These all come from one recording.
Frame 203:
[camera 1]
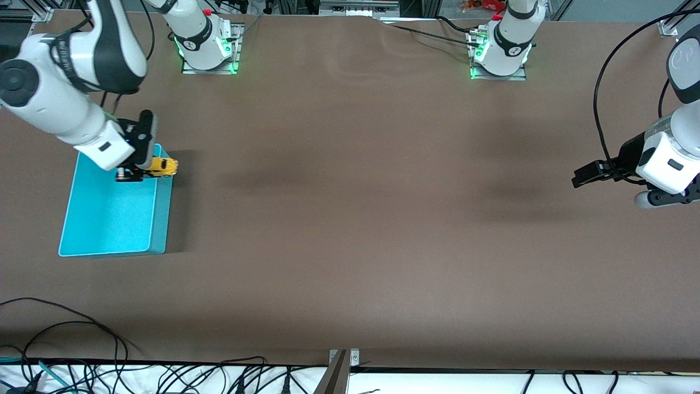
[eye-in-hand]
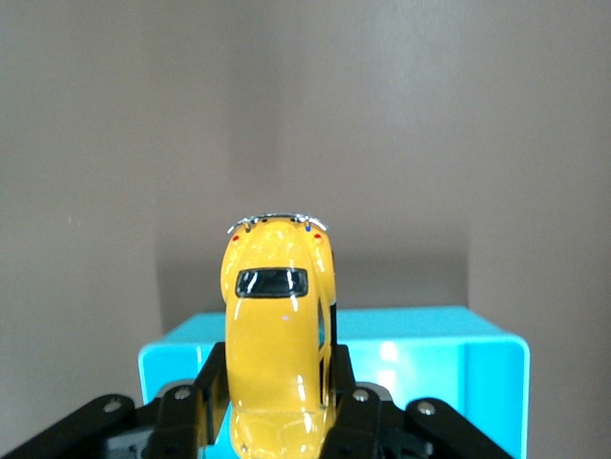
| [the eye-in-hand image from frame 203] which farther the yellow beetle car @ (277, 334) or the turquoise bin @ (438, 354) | The turquoise bin |
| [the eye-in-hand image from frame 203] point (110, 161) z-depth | 385 mm |
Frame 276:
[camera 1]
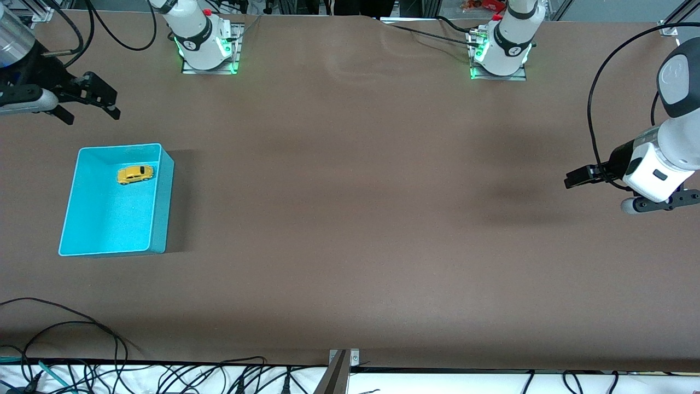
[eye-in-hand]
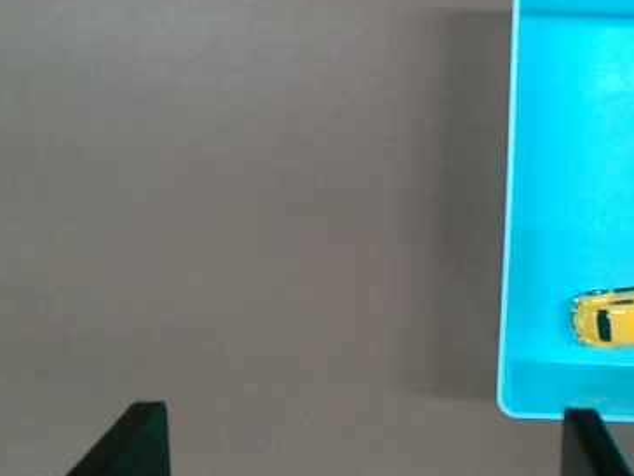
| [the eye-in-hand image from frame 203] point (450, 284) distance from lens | 389 mm |
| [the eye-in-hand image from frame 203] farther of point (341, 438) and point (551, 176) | Point (551, 176) |
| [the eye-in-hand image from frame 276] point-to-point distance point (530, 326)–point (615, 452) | 459 mm |
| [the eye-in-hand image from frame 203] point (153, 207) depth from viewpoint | 390 mm |
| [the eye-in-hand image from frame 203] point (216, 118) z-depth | 375 mm |
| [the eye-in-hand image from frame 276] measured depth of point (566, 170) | 543 mm |
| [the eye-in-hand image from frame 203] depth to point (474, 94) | 362 mm |
